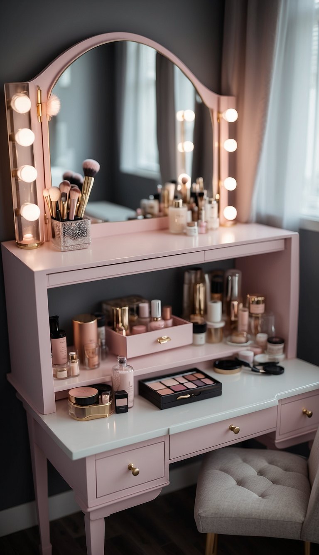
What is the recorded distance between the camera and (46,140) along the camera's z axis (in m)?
1.81

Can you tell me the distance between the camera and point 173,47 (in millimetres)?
2068

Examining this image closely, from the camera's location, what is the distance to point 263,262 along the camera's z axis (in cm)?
219

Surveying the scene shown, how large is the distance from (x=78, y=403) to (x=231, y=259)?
1039mm

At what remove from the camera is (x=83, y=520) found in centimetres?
222

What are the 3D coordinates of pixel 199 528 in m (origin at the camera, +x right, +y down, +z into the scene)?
(0.12, 0.75, 1.66)

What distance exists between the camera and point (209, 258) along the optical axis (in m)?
1.88

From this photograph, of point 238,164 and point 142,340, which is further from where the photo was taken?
point 238,164

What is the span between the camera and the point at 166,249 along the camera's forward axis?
1.80 metres

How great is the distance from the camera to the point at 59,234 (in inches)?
68.9

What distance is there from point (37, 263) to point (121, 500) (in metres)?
0.74

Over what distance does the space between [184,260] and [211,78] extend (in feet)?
2.72

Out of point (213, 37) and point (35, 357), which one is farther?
point (213, 37)

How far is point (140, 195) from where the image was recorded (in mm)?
2043

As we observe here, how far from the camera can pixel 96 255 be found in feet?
5.67

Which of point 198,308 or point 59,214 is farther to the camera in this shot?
point 198,308

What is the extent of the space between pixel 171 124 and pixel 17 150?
1.98 ft

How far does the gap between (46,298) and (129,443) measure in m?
0.48

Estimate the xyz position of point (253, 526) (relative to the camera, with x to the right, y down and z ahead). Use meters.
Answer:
(0.28, 0.73, 1.62)

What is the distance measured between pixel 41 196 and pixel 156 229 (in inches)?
18.7

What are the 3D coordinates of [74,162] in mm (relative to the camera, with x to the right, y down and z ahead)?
(-286, -389, 1860)
